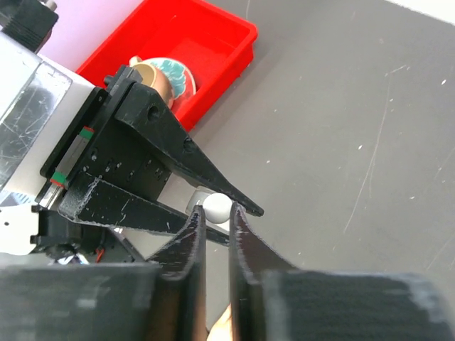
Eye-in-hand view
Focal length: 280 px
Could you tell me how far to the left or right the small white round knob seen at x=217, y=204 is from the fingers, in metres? 0.002 m left
